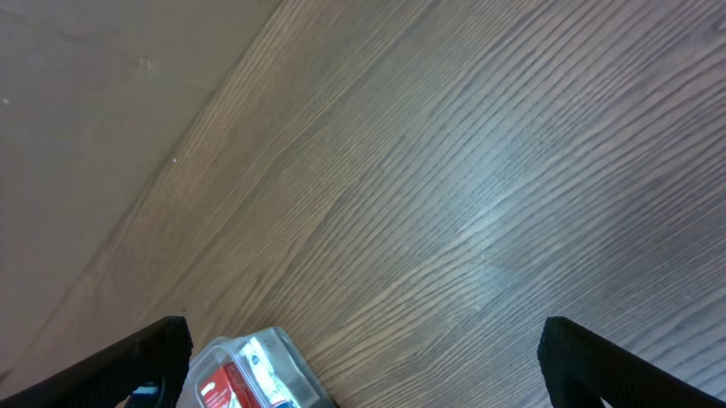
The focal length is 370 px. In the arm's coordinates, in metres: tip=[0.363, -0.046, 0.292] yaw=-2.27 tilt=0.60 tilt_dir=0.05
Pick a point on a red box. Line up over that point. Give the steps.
Red box: at (225, 391)
Where the gripper would land: (488, 237)
Offset right in the image: about -0.285 m
Offset up in the image: about -0.190 m
Image right, in the arm's axes = (cos(yaw), sin(yaw)) = (cos(-2.27), sin(-2.27)) = (-0.644, -0.765)
Image up, in the arm's axes = (-sin(yaw), cos(yaw)) = (0.765, -0.644)
Move = offset right * image right + offset up * image up = -0.285 * (-0.644, -0.765) + (-0.190) * (0.765, -0.644) = (0.038, 0.340) m
Target = tip + move = (0.363, -0.046) + (0.038, 0.340) = (0.401, 0.294) m
Length of the move = sqrt(0.038^2 + 0.340^2) = 0.342 m
Lined up before the move (within 0.02 m)? 0.342 >= 0.02, so no
